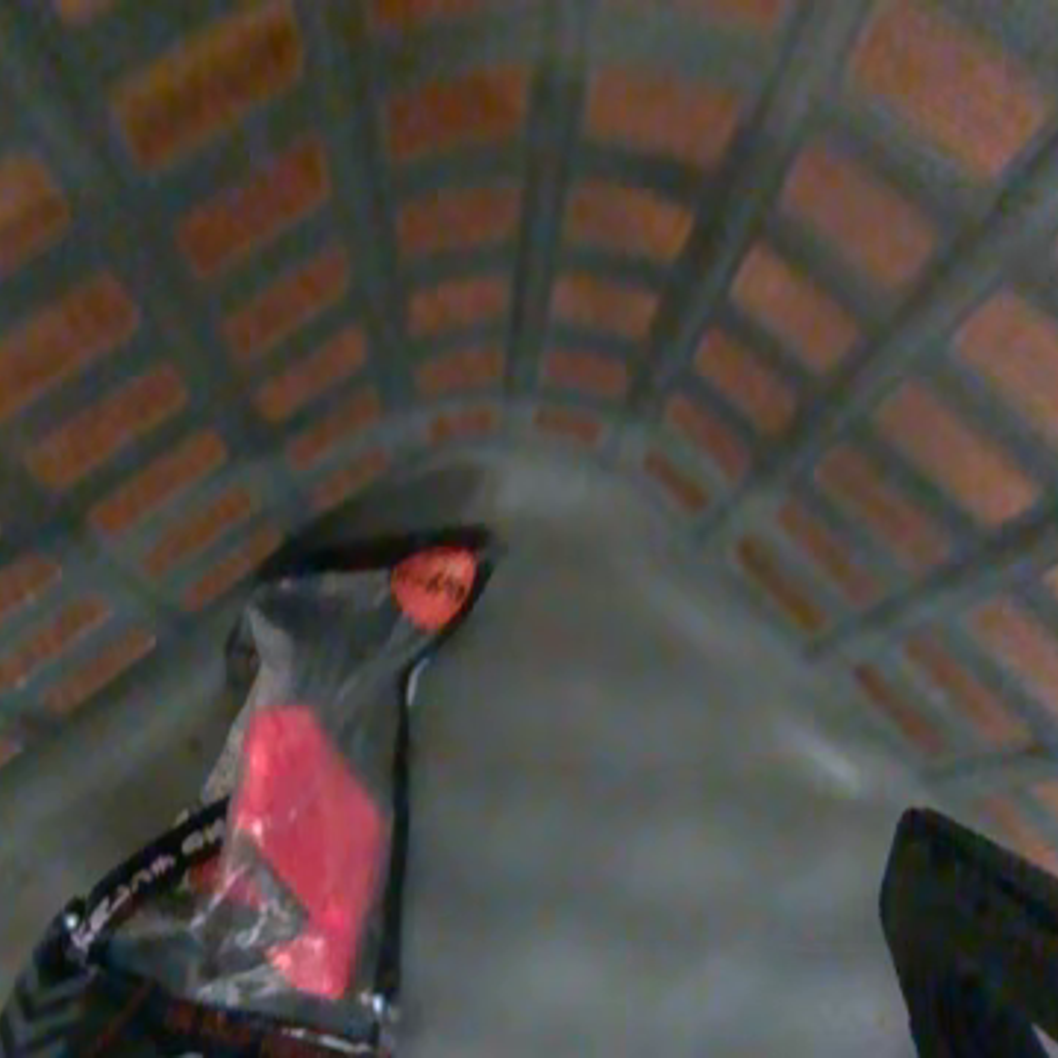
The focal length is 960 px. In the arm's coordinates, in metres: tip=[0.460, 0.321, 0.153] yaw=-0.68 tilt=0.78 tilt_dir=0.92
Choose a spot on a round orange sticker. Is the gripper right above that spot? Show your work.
Round orange sticker: at (433, 577)
Spot straight below the gripper: (449, 857)
Error right in the picture ≈ -0.002 m
Error up in the picture ≈ 0.057 m
Picture right, in the arm's axes = (cos(yaw), sin(yaw)) = (cos(-0.68), sin(-0.68)) = (0.778, -0.629)
Picture up, in the arm's axes = (-sin(yaw), cos(yaw)) = (0.629, 0.778)
Move = error right × picture right + error up × picture up = -0.002 × (0.778, -0.629) + 0.057 × (0.629, 0.778) = (0.034, 0.046) m
Goal = tip + move = (0.460, 0.321) + (0.034, 0.046) = (0.494, 0.367) m
Length of the move = √(0.034² + 0.046²) = 0.057 m
Lined up (within 0.02 m)? 0.057 ≥ 0.02, so no
